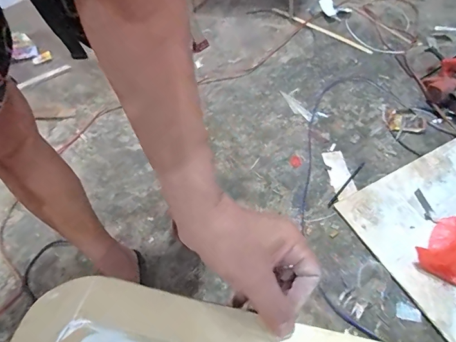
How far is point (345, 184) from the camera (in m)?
0.998
